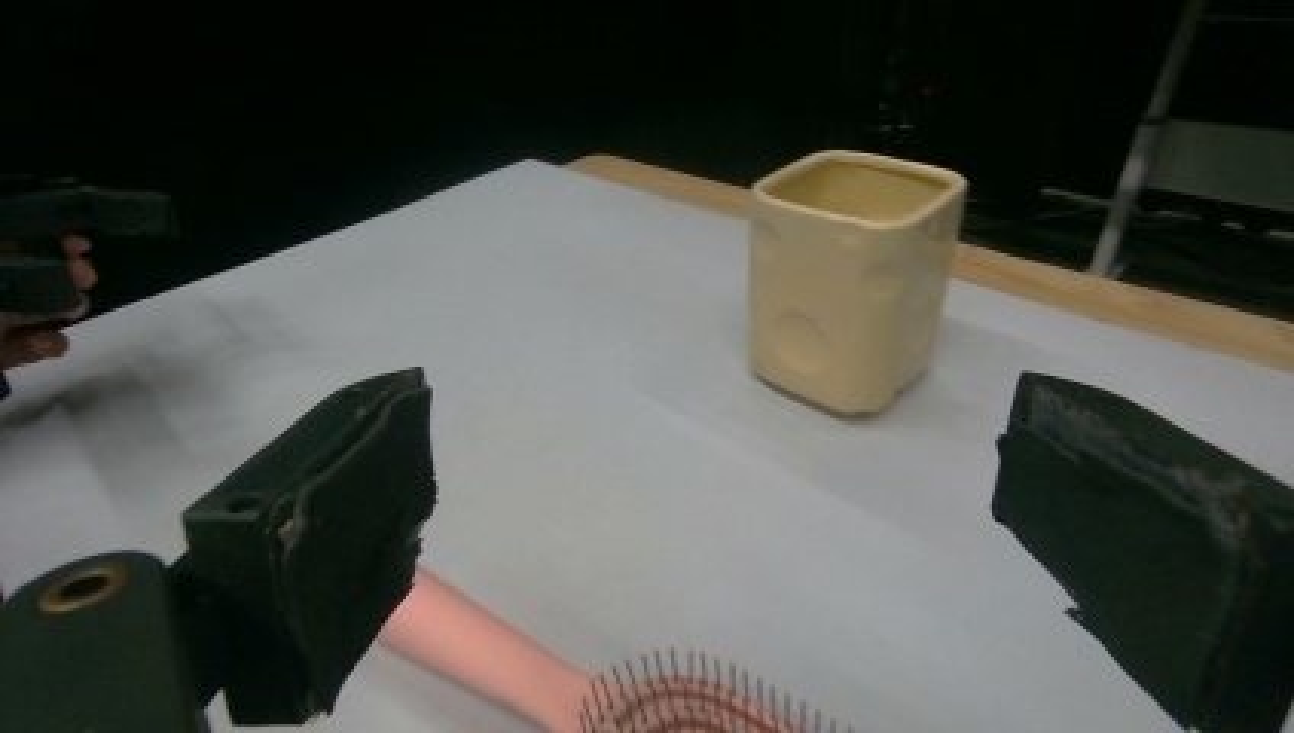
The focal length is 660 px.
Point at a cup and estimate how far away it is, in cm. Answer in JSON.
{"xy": [883, 224], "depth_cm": 27.0}
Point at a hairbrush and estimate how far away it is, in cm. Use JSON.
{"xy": [682, 694], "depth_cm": 21.5}
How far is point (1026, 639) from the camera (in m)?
0.238
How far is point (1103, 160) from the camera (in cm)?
152.5
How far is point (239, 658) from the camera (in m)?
0.065
